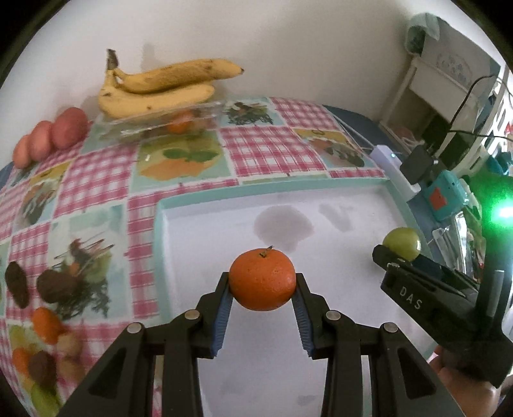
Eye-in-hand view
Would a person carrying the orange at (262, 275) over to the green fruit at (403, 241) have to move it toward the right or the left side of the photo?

Right.

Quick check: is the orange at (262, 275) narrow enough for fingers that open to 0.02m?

No.

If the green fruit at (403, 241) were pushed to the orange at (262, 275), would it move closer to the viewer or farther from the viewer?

Closer.

